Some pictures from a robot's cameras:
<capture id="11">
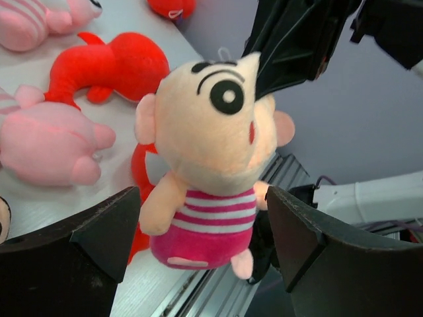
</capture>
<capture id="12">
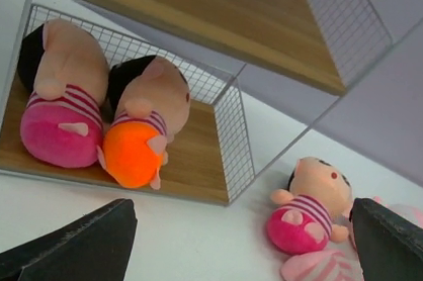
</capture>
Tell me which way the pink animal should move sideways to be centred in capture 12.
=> left
